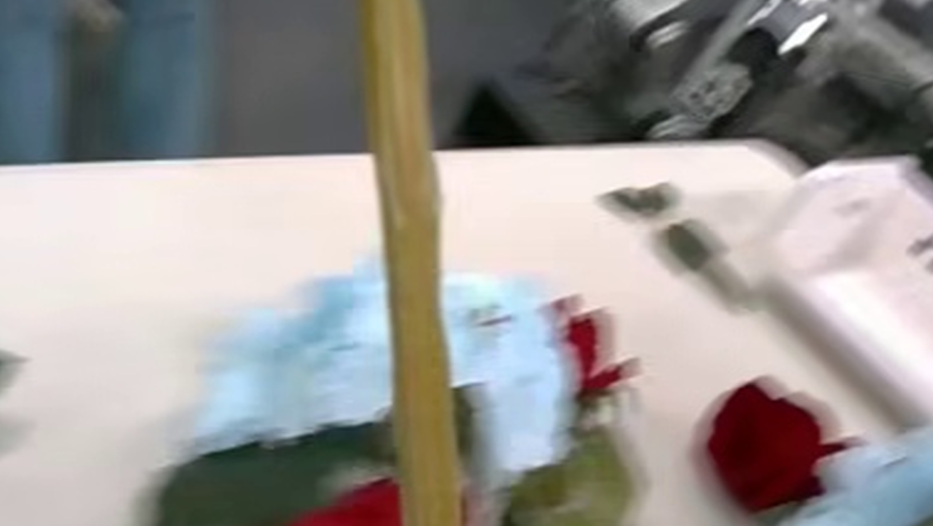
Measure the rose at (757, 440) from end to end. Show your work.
Actual size ≈ 7.6 cm
Opposite edges: (721, 404), (813, 496)
Size in pixels = √((813 − 721)² + (496 − 404)²) = 130 px
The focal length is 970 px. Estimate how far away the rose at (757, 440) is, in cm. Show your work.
Depth = focal length × actual size ÷ size in pixels = 970 × 7.6 ÷ 130 = 56.7 cm
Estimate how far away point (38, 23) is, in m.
1.489
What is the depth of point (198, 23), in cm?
157.2
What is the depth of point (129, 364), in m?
0.446
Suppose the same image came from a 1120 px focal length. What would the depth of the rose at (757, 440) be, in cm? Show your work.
Depth = focal length × actual size ÷ size in pixels = 1120 × 7.6 ÷ 130 = 65.5 cm
